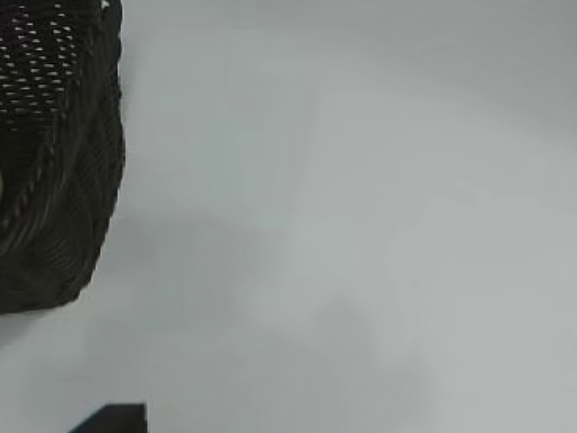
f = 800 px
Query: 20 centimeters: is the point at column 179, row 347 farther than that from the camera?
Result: yes
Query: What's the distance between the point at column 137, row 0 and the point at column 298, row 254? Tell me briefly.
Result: Around 29.4 centimeters.
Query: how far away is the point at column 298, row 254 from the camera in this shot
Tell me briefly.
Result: That's 43.2 centimeters.
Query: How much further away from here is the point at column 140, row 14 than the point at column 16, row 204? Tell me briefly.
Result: Just about 25.5 centimeters.
